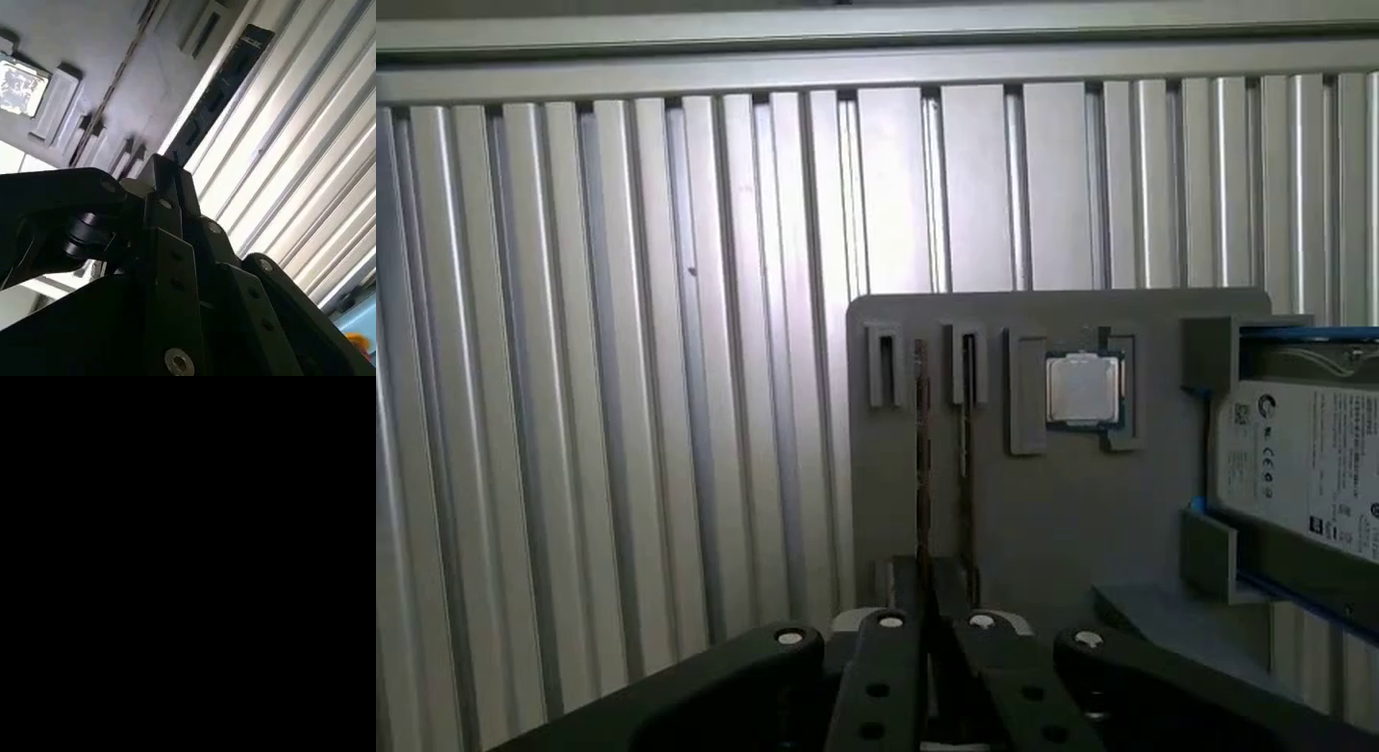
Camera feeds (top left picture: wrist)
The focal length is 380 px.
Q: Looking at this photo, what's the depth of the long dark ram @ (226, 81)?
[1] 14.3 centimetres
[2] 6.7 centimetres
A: 1
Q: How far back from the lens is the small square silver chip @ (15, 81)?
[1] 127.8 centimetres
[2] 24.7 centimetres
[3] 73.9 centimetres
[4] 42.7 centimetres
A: 2
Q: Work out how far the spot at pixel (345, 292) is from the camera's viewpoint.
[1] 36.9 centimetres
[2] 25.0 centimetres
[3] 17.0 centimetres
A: 1
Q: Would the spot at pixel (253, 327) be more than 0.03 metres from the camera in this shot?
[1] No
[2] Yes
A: 2
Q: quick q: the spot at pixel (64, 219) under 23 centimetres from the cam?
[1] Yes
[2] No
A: 1
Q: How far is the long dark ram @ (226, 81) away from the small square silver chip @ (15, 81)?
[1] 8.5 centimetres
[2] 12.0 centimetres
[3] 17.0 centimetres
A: 3
